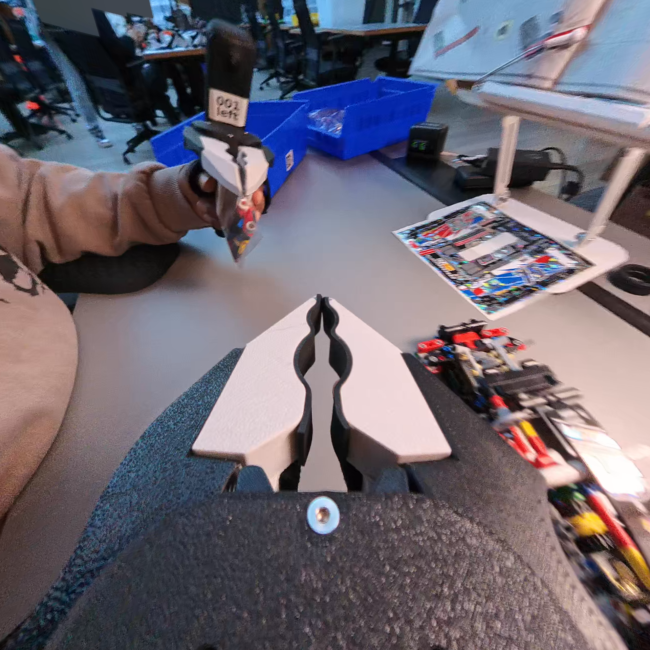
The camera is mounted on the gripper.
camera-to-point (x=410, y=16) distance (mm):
4724
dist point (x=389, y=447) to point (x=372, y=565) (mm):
25
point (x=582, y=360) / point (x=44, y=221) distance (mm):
631
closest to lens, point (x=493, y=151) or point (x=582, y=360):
point (x=582, y=360)
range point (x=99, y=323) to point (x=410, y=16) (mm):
7134
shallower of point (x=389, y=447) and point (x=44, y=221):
point (x=389, y=447)
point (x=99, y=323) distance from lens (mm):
332
